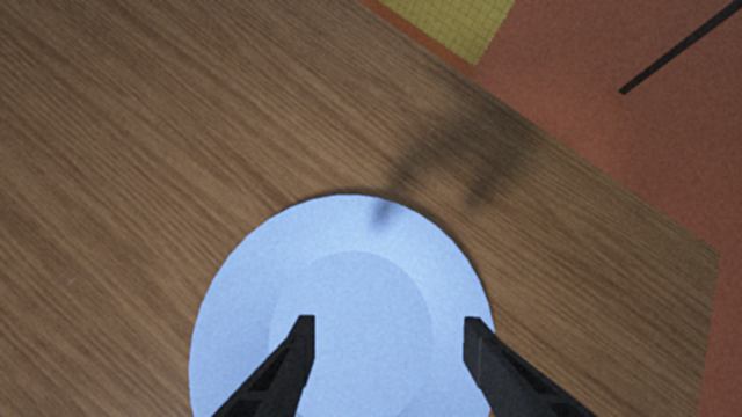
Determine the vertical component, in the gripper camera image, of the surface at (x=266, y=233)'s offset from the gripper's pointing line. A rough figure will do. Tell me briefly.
3 cm up in the wrist view.

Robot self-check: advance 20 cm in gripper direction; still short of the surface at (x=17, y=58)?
no

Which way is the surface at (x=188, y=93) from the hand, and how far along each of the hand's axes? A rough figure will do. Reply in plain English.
19 cm left, 16 cm up and 17 cm forward in the hand's frame.

